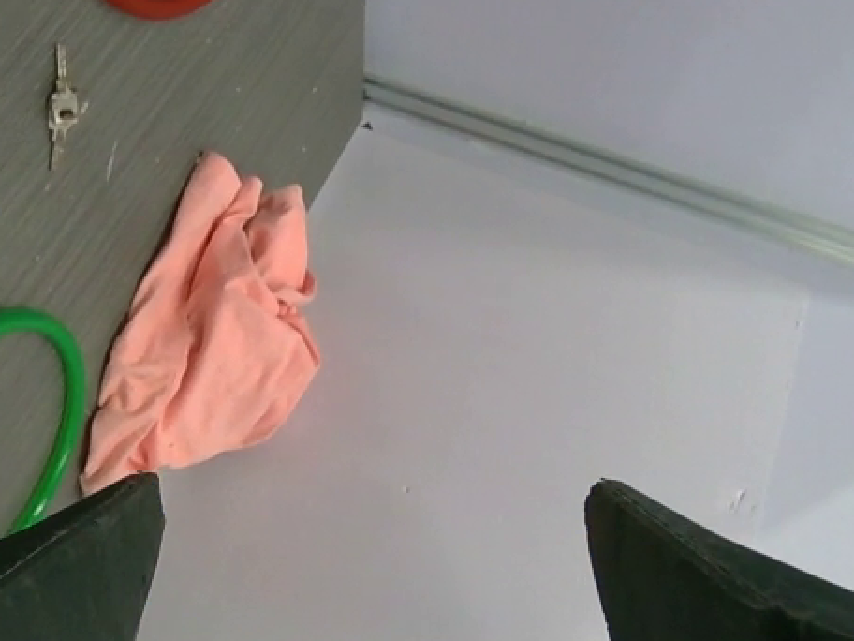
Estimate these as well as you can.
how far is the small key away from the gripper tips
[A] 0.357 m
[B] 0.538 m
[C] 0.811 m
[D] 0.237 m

[A]

